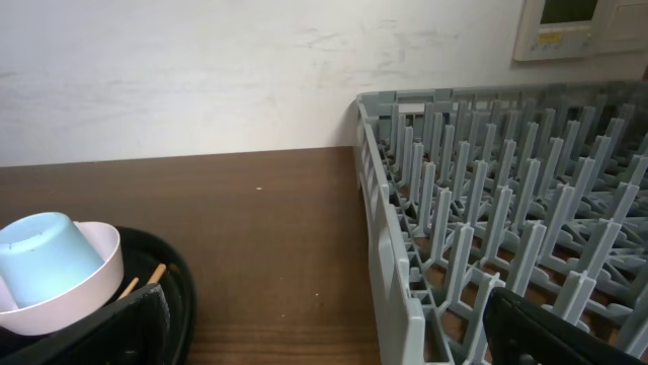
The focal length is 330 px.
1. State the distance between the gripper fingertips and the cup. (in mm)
304mm
